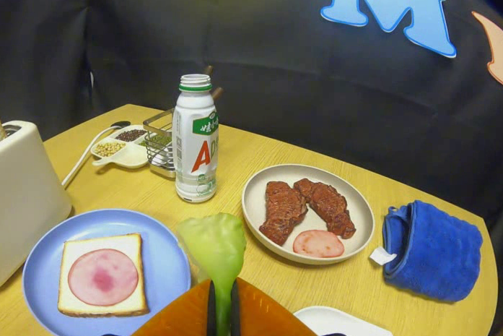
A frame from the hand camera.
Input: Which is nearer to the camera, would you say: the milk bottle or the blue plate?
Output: blue plate
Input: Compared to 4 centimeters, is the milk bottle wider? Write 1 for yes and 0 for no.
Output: 1
